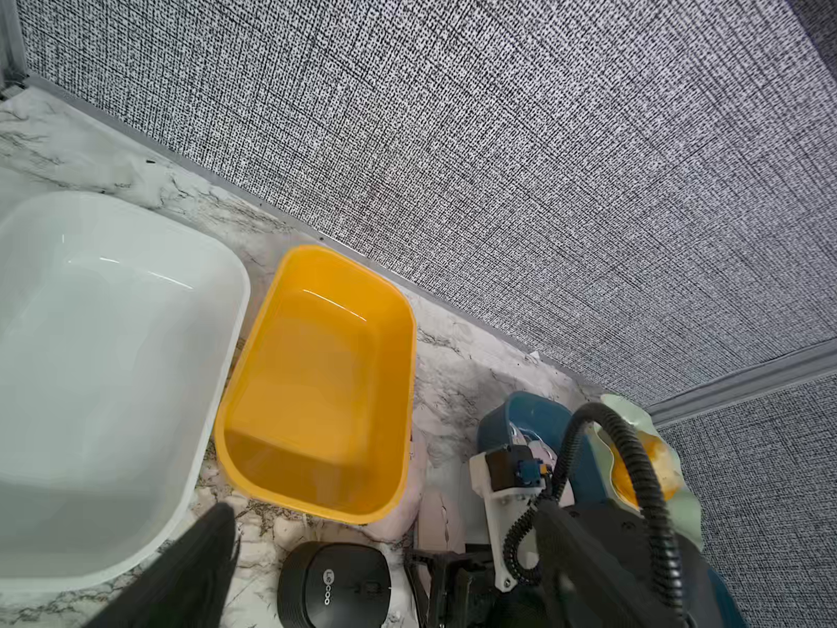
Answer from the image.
How much more forward travel do the fingers need to be level with the white box near (55, 354)?
a: 5 centimetres
b: 16 centimetres
c: 9 centimetres
b: 16 centimetres
On which side, left or right, of the fingers is the white box near (55, 354)?
a: right
b: left
b: left
